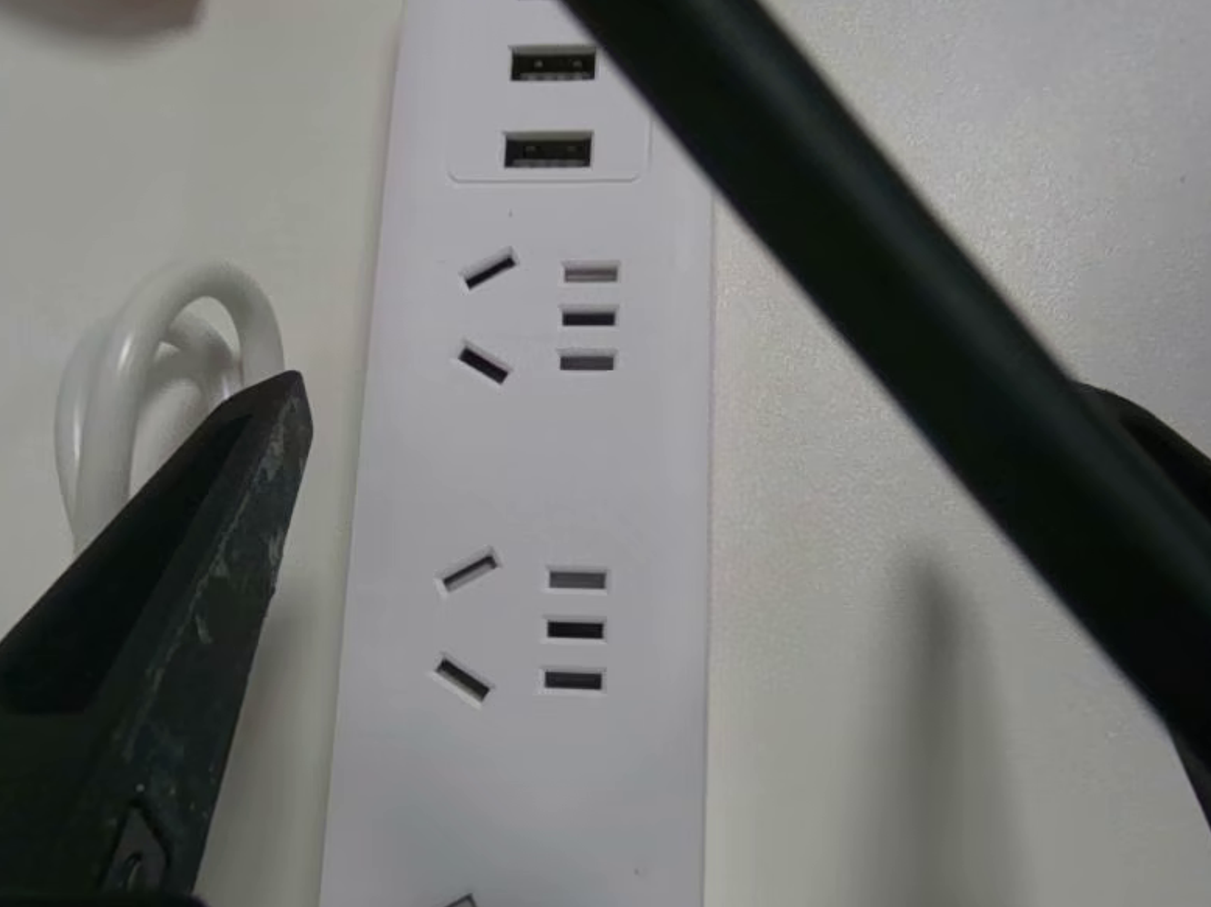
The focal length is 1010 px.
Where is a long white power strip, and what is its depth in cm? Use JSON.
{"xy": [514, 842], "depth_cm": 12.7}
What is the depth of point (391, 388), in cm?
14.2
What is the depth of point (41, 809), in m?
0.067
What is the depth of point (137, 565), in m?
0.089
